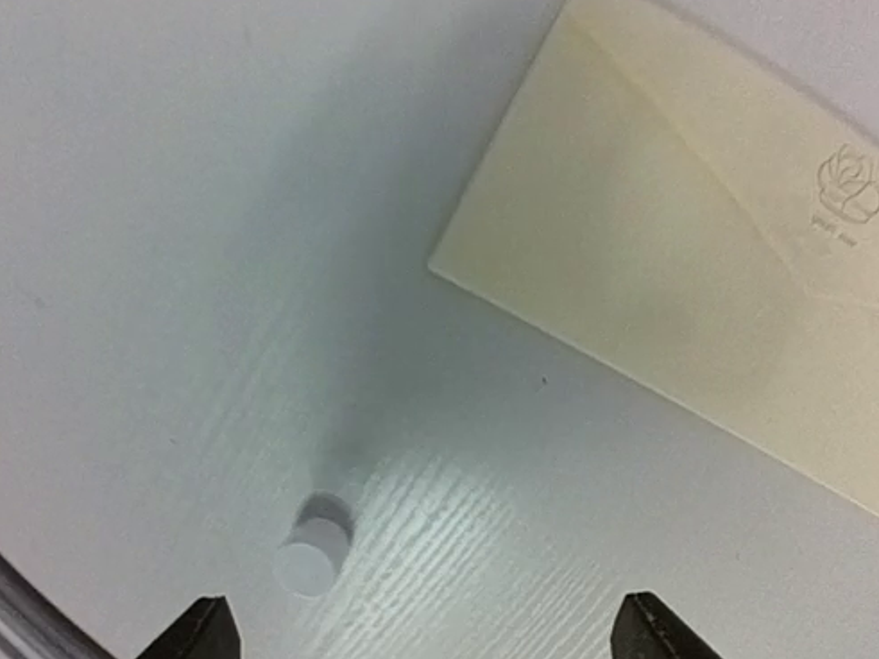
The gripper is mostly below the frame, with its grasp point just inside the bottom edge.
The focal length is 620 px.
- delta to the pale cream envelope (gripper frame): 9 centimeters right, 3 centimeters up, 10 centimeters forward
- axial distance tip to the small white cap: 7 centimeters
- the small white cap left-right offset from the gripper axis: 3 centimeters left
